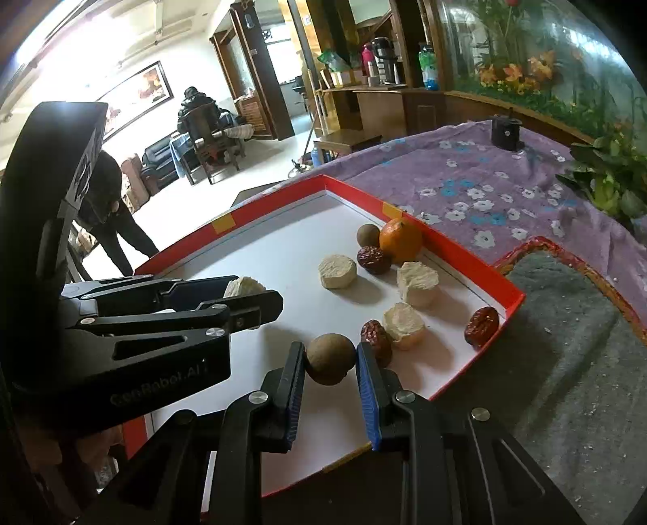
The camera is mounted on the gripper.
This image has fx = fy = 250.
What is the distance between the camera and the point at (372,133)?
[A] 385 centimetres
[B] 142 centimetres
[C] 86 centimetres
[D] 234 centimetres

[B]

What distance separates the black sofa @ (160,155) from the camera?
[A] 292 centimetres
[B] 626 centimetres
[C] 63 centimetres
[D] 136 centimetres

[A]

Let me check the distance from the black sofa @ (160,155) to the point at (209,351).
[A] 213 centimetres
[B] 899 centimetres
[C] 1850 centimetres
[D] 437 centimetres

[D]

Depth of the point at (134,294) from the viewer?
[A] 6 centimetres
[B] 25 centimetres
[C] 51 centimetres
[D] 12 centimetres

[D]

